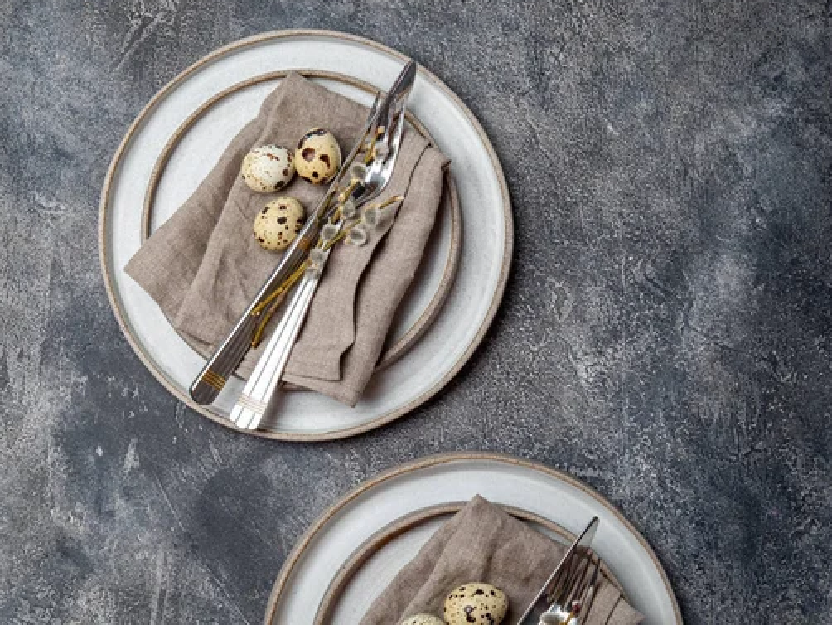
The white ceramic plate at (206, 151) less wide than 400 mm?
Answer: Yes
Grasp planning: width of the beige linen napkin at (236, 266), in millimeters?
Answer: Around 191 mm, I'd say.
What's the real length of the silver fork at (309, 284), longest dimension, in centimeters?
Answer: Maybe 22.1 cm.
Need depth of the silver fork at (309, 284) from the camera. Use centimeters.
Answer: Depth: 100.0 cm.
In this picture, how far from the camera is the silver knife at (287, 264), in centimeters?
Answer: The depth is 99.2 cm.
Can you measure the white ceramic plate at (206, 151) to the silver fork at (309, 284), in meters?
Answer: My estimate is 0.109 m.
